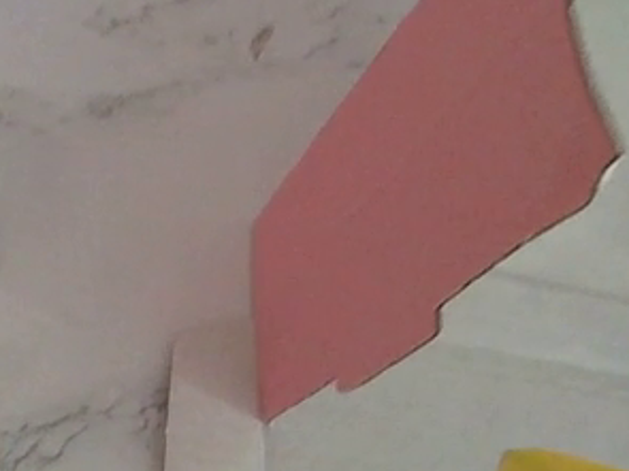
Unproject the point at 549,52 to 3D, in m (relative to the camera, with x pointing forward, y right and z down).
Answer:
(0.113, 0.031, -0.024)

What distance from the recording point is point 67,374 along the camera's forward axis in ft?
0.62

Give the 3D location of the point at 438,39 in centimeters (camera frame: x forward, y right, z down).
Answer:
(14.2, 2.0, -3.3)

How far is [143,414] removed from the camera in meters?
0.19

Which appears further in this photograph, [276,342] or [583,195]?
[276,342]

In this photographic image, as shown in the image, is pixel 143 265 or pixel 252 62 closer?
pixel 143 265

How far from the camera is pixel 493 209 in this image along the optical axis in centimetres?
12.1

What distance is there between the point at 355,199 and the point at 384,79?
2.4 centimetres

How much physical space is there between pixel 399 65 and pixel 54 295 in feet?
0.32

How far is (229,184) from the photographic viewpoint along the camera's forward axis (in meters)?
0.23

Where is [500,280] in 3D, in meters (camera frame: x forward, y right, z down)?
(0.256, 0.055, 0.013)

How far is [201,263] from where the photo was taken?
21.5 centimetres

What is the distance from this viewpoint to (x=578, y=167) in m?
0.10

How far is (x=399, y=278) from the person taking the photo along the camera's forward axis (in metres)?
0.14

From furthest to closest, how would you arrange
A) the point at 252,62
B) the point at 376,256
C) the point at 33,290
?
the point at 252,62 → the point at 33,290 → the point at 376,256

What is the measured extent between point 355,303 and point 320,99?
0.11 meters

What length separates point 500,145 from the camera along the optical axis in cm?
12.1

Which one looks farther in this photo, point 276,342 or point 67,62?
point 67,62

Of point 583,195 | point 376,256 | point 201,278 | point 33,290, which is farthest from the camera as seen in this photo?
point 201,278

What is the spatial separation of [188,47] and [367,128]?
99mm

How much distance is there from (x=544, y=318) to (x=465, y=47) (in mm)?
142

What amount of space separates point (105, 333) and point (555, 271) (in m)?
0.14

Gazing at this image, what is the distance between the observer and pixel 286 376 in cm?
19.0
